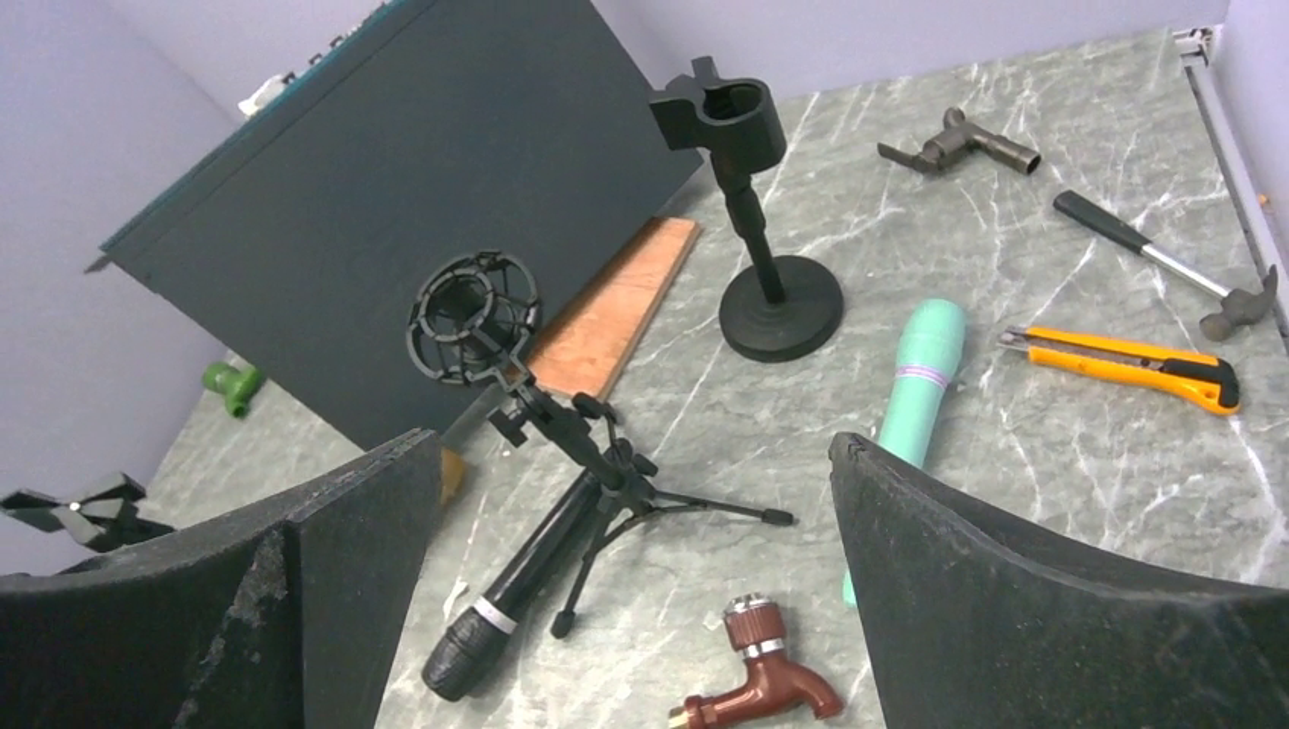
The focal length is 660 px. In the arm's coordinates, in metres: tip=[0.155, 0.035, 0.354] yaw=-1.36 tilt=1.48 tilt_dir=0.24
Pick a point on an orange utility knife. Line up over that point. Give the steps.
Orange utility knife: at (1192, 375)
Going straight down, the gripper lands at: (851, 683)
Gap right in the picture ≈ 0.248 m
Gap up in the picture ≈ 0.165 m
Picture right, in the arm's axes = (cos(yaw), sin(yaw)) = (cos(-1.36), sin(-1.36)) = (0.209, -0.978)
Picture up, in the arm's axes = (-sin(yaw), cos(yaw)) = (0.978, 0.209)
Move = gap right * picture right + gap up * picture up = 0.248 * (0.209, -0.978) + 0.165 * (0.978, 0.209) = (0.213, -0.208) m
Goal = tip + move = (0.155, 0.035) + (0.213, -0.208) = (0.368, -0.173) m
Length of the move = sqrt(0.213^2 + (-0.208)^2) = 0.298 m
Already lined up (within 0.02 m)? 0.298 >= 0.02, so no
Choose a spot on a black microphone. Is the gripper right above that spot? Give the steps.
Black microphone: at (471, 644)
Going straight down, the gripper lands at: (851, 683)
Gap right in the picture ≈ -0.262 m
Gap up in the picture ≈ 0.036 m
Picture right, in the arm's axes = (cos(yaw), sin(yaw)) = (cos(-1.36), sin(-1.36)) = (0.209, -0.978)
Picture up, in the arm's axes = (-sin(yaw), cos(yaw)) = (0.978, 0.209)
Move = gap right * picture right + gap up * picture up = -0.262 * (0.209, -0.978) + 0.036 * (0.978, 0.209) = (-0.020, 0.264) m
Goal = tip + move = (0.155, 0.035) + (-0.020, 0.264) = (0.135, 0.299) m
Length of the move = sqrt((-0.020)^2 + 0.264^2) = 0.265 m
Lined up (within 0.02 m)? 0.265 >= 0.02, so no
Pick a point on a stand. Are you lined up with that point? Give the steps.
Stand: at (713, 113)
Going straight down, the gripper lands at: (851, 683)
Gap right in the picture ≈ -0.004 m
Gap up in the picture ≈ 0.294 m
Picture right, in the arm's axes = (cos(yaw), sin(yaw)) = (cos(-1.36), sin(-1.36)) = (0.209, -0.978)
Picture up, in the arm's axes = (-sin(yaw), cos(yaw)) = (0.978, 0.209)
Move = gap right * picture right + gap up * picture up = -0.004 * (0.209, -0.978) + 0.294 * (0.978, 0.209) = (0.287, 0.065) m
Goal = tip + move = (0.155, 0.035) + (0.287, 0.065) = (0.442, 0.100) m
Length of the move = sqrt(0.287^2 + 0.065^2) = 0.294 m
Lined up (within 0.02 m)? 0.294 >= 0.02, so no
